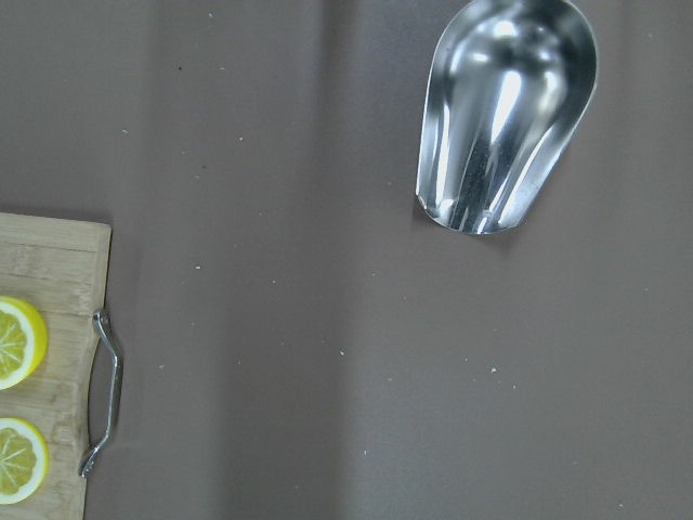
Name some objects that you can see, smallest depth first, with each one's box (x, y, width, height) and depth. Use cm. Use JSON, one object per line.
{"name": "metal scoop", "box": [416, 0, 182, 234], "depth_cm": 31.1}
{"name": "yellow lemon half", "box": [0, 296, 48, 94], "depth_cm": 33.2}
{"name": "yellow lemon half", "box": [0, 418, 49, 87], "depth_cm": 34.2}
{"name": "wooden cutting board", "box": [0, 213, 110, 307], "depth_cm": 34.8}

